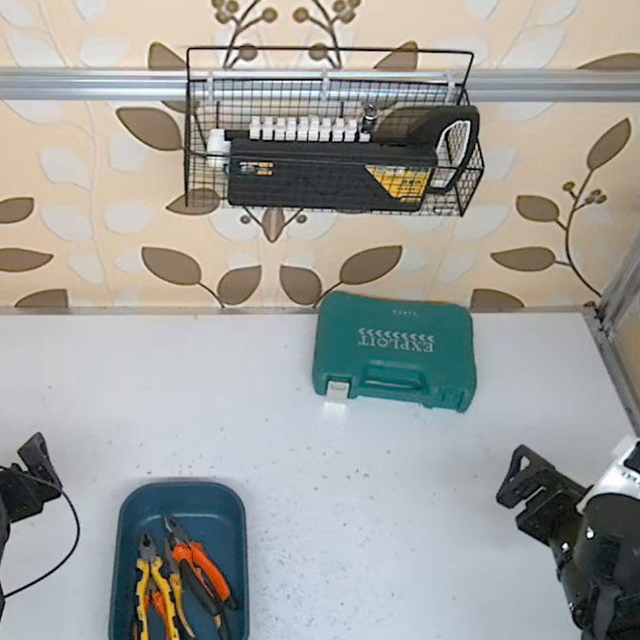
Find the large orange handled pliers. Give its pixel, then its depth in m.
(198, 567), 0.915 m
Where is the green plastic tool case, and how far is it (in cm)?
(365, 346), 112.2 cm
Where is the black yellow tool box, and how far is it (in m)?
(392, 170), 0.853 m
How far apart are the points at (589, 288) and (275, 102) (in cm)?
67.6
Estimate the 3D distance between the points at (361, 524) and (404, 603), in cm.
11.8
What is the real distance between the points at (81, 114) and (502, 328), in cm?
76.6
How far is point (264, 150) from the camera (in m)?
0.852
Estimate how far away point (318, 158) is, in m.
0.842
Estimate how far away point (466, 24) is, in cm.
89.2
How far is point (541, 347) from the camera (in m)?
1.173
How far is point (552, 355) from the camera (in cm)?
118.1
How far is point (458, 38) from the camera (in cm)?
91.0
